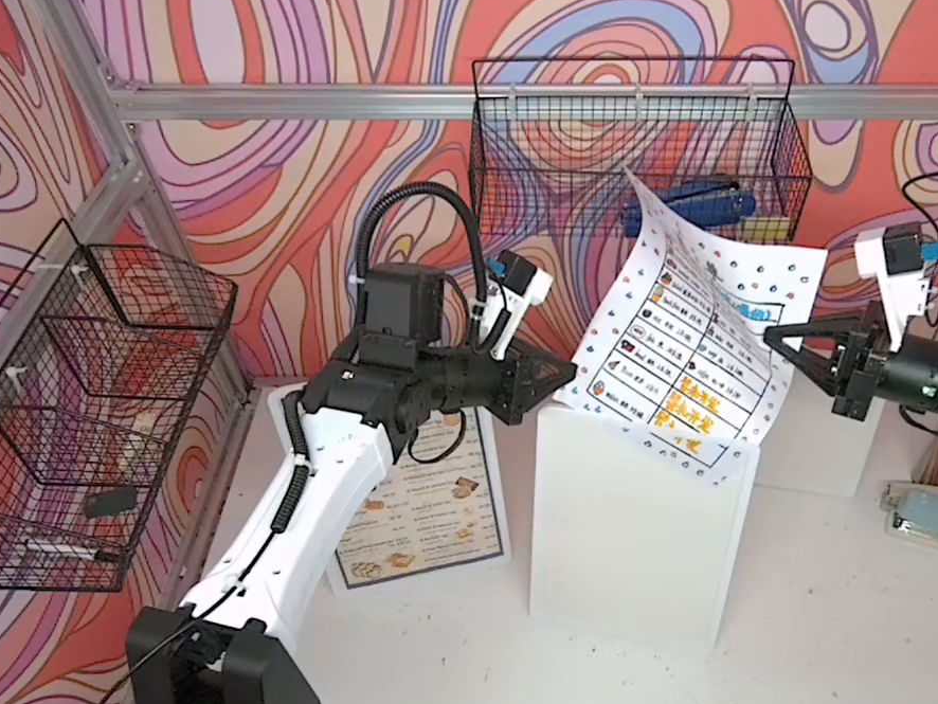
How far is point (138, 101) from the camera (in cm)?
89.5
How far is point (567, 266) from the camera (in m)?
1.12
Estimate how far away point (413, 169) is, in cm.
100.0
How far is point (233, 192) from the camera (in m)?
1.01
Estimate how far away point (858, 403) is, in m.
0.62
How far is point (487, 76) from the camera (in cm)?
91.3
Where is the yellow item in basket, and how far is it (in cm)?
(761, 226), 85.6 cm
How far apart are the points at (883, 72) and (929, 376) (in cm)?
49.6
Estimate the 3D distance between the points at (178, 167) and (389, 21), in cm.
33.9
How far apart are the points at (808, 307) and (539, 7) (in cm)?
48.6
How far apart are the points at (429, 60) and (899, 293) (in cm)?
61.2
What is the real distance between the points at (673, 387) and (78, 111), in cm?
74.5
